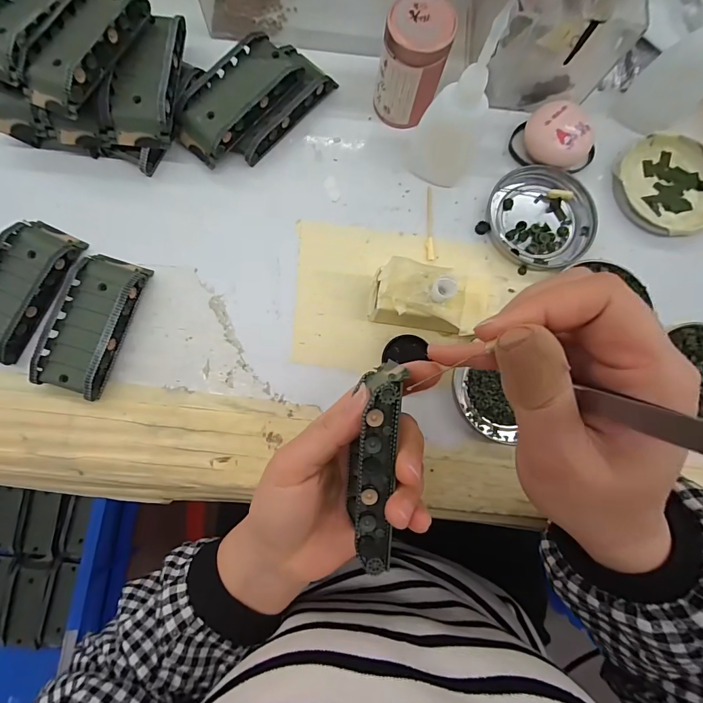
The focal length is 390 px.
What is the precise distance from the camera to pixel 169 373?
26.2cm

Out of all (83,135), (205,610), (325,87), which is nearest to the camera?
(205,610)

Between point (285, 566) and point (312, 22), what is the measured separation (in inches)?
15.85

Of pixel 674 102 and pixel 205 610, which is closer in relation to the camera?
pixel 205 610

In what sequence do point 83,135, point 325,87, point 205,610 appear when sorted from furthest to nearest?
point 325,87 > point 83,135 > point 205,610

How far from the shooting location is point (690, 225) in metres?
0.309

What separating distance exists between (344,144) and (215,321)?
0.171 meters

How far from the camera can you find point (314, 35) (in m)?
0.320

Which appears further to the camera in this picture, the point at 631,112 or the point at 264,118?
the point at 631,112

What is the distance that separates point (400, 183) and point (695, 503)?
0.864 ft

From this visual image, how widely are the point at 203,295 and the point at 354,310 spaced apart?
0.361ft

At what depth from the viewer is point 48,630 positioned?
0.409 m

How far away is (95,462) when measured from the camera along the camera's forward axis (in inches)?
9.53

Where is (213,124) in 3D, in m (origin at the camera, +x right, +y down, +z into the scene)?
(-0.099, -0.161, 0.275)

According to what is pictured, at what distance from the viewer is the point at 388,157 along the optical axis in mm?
306

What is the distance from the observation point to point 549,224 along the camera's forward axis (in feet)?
1.015

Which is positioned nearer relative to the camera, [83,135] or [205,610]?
[205,610]

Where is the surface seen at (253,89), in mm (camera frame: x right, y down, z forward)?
(-70, -185, 277)

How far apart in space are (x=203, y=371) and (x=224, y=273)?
74mm

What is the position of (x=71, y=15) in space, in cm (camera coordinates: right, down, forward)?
(-18.9, -22.5, 25.7)

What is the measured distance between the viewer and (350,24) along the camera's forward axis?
0.324 meters

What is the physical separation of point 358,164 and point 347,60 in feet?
0.298

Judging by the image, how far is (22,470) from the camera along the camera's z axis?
0.241 metres
